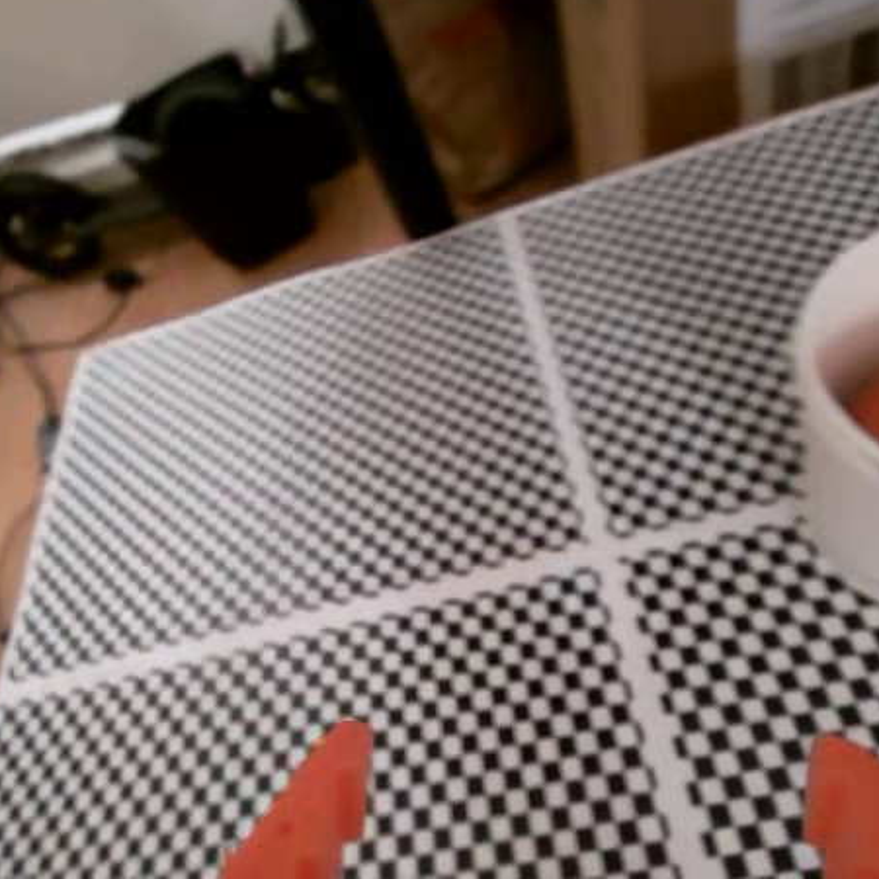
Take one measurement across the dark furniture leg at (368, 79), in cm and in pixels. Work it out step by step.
Physical span ≈ 2.9 cm
Edge pixels: (340, 93), (395, 67)
Apparent span = √((395 − 340)² + (93 − 67)²) = 61 px
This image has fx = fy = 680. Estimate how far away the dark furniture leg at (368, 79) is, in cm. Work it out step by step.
Depth = focal length × physical span / apparent span = 680 × 2.9 / 61 = 32.3 cm
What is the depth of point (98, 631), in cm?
30.5
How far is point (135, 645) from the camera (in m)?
0.295
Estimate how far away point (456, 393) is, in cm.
31.4
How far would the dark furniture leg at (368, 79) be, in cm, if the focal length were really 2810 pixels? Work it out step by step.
Depth = focal length × physical span / apparent span = 2810 × 2.9 / 61 = 133.6 cm
